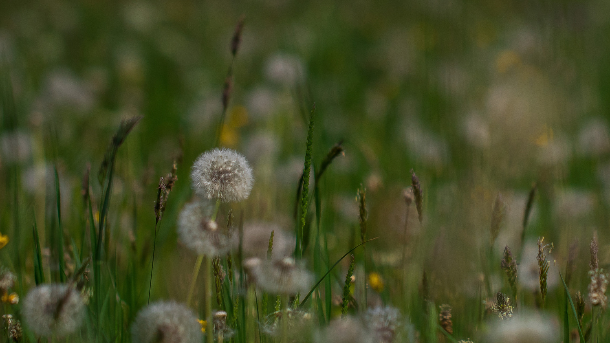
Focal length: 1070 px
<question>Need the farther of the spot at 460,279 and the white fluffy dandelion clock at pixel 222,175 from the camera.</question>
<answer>the spot at 460,279</answer>
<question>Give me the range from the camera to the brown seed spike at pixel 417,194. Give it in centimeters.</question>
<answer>75.0 cm</answer>
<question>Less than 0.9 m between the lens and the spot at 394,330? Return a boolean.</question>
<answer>true</answer>
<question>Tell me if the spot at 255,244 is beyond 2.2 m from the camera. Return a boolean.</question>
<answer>false</answer>
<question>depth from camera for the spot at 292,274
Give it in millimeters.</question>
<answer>677 mm</answer>
